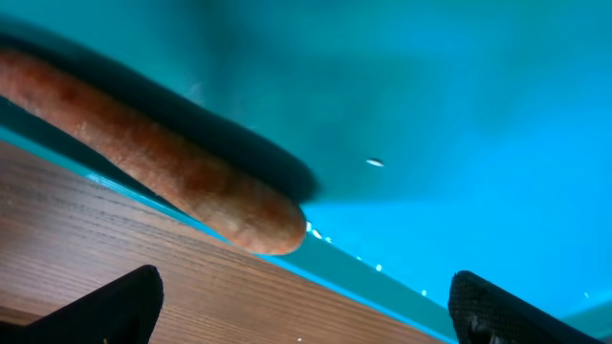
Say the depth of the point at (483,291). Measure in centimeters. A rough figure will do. 8 cm.
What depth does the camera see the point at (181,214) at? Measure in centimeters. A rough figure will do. 12 cm.
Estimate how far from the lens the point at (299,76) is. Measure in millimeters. 101 mm.
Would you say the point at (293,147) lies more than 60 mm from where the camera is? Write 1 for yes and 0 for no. 1
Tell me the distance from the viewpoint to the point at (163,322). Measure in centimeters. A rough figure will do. 21 cm.
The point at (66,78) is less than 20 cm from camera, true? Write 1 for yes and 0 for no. 1
